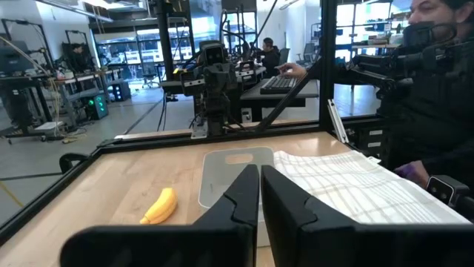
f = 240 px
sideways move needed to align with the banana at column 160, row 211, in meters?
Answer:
left: 0.146
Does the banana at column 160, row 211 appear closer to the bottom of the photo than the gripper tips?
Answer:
yes
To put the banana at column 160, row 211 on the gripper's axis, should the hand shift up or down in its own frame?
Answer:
down
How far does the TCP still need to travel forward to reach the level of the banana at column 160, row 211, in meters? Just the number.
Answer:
0.245
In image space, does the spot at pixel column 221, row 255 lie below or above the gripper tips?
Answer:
below
